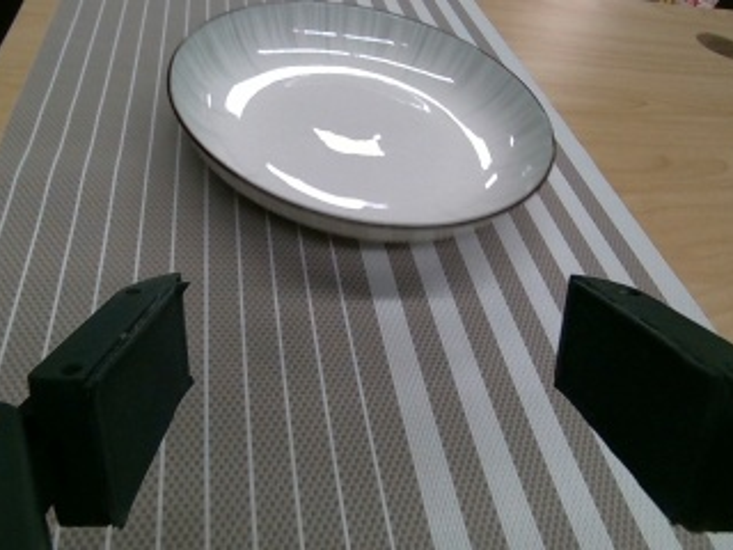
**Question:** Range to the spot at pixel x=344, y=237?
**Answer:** 0.212 metres or so.

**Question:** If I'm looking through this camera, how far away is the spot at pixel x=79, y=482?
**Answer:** 0.061 metres.

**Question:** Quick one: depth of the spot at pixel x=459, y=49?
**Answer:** Somewhere near 0.284 metres.

